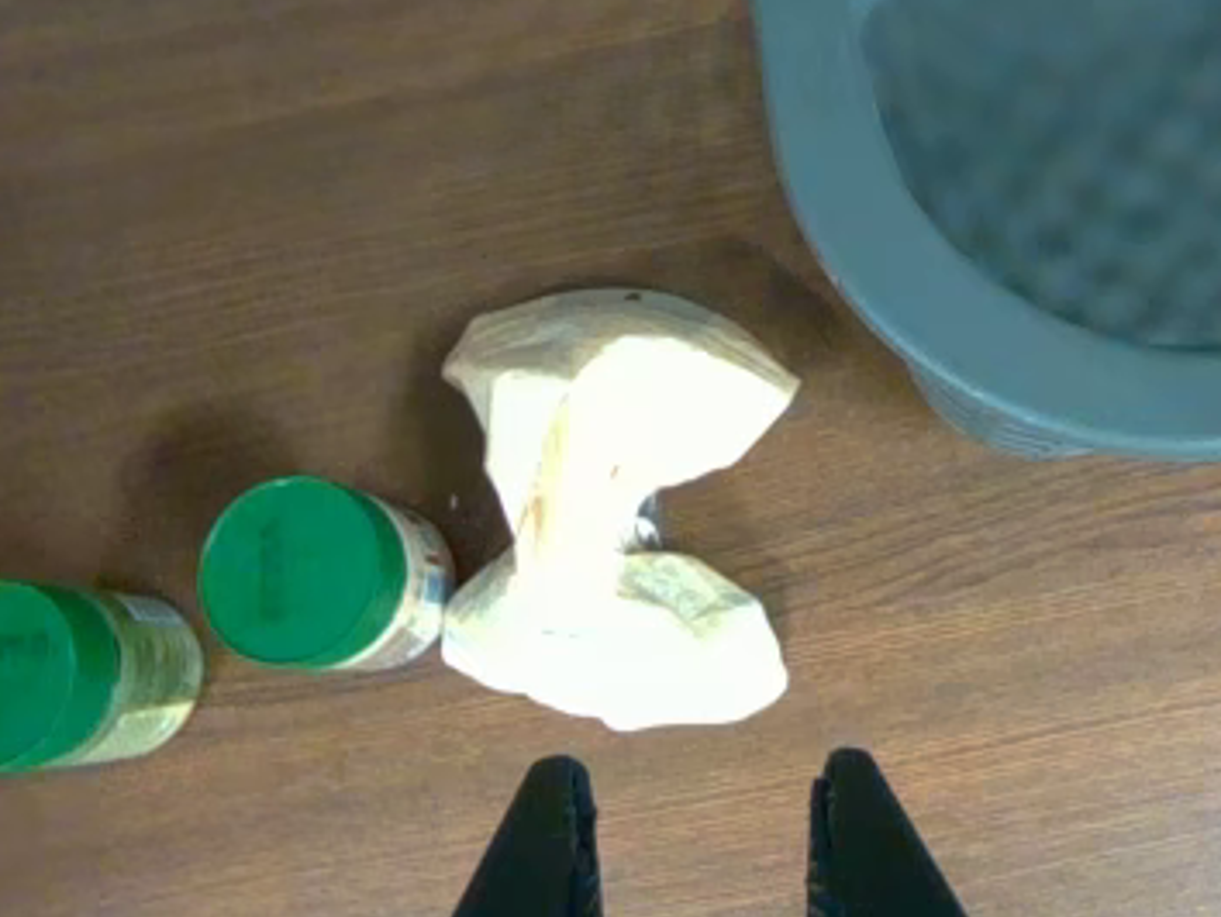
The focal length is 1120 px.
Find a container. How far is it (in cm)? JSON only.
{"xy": [53, 673], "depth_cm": 38.3}
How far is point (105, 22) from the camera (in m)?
0.541
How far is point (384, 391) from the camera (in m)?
0.487
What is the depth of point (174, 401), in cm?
49.4
